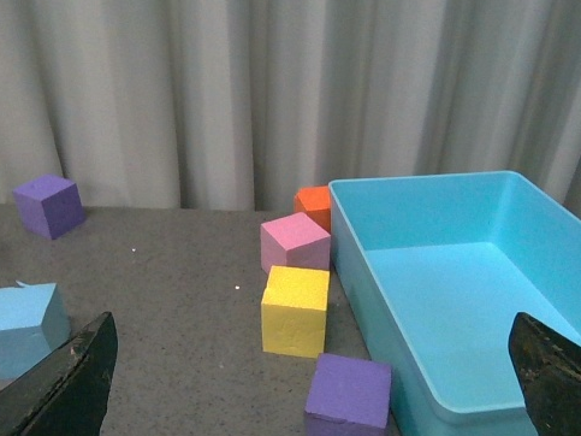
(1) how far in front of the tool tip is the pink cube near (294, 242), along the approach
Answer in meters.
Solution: 0.352
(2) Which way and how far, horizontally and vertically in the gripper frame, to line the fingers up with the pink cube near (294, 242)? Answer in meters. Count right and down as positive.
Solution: [0.023, 0.208]
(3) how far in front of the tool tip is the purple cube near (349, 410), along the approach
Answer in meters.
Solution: 0.145
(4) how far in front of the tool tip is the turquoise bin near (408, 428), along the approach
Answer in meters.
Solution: 0.153
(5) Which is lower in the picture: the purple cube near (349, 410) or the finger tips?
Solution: The purple cube near (349, 410).
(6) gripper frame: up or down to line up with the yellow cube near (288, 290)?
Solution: down
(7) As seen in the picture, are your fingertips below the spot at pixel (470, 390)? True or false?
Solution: False.
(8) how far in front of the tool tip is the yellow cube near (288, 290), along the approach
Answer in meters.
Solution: 0.268
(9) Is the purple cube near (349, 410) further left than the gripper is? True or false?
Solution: False.
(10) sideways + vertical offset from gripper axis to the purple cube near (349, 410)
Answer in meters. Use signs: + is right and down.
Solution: [0.051, 0.212]
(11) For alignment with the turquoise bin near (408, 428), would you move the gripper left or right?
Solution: right
